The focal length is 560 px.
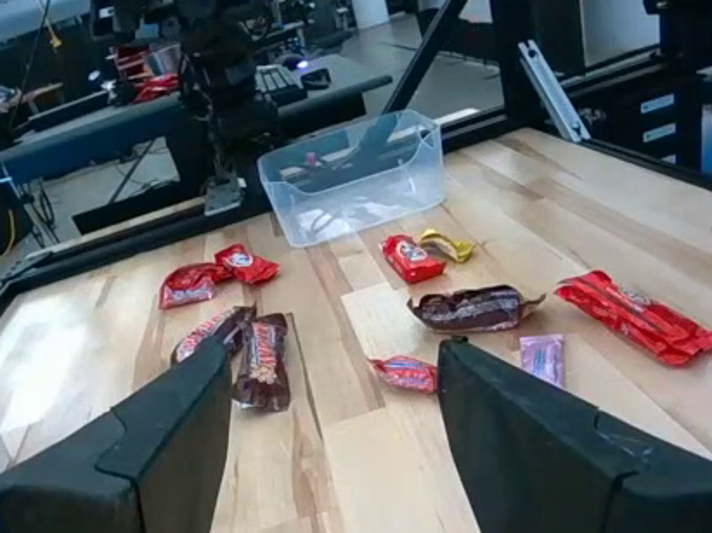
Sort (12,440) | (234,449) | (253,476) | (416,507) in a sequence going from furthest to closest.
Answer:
(12,440)
(234,449)
(253,476)
(416,507)

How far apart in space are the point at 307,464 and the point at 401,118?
0.507 meters

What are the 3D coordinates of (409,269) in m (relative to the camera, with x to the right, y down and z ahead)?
(0.043, 0.002, 0.480)

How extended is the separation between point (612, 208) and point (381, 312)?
0.227 meters

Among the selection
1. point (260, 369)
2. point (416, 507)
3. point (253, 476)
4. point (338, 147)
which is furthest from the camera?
point (338, 147)

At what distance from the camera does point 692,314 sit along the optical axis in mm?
368

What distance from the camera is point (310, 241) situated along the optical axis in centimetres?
60.4

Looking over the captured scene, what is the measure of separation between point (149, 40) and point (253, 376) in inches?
14.35

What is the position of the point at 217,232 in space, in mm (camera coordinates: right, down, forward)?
(-182, -44, 714)

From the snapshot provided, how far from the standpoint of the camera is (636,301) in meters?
0.363

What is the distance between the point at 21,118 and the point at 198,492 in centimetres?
126.1

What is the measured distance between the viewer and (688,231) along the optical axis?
45.3 cm

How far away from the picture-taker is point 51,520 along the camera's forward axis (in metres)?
0.039

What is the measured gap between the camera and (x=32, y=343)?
1.824ft

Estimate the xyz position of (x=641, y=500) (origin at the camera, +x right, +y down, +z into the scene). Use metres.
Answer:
(0.027, 0.023, 0.058)

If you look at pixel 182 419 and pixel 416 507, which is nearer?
pixel 182 419

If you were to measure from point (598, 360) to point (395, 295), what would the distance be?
0.168 metres

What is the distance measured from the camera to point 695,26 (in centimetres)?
72.3

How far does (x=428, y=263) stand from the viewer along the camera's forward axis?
48.1 centimetres

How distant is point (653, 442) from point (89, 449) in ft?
0.219

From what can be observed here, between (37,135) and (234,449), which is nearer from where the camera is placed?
(234,449)

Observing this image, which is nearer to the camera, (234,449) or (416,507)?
(416,507)

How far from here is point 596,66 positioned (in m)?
0.869
